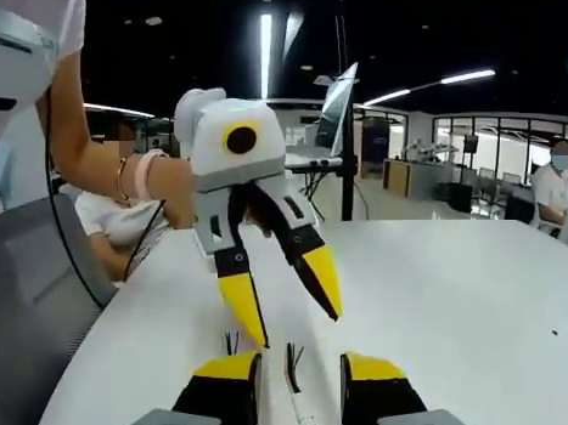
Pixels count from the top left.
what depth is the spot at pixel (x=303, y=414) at Its depth is about 148 mm.
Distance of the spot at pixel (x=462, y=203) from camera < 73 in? no
